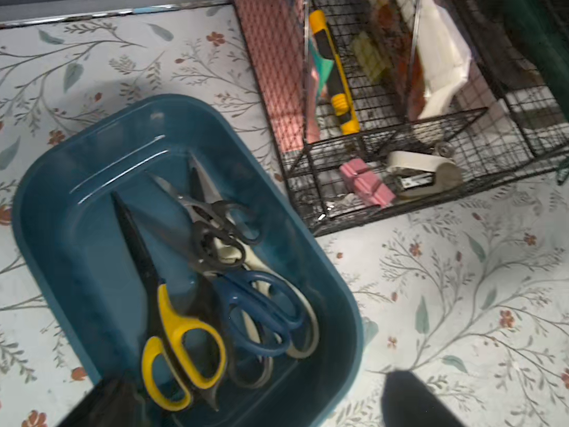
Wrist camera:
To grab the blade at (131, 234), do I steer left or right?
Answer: left
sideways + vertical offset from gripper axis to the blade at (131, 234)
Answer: left 10.3 centimetres, then down 7.6 centimetres
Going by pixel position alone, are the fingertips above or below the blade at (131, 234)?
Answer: below
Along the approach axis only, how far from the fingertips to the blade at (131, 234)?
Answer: 18.6 centimetres
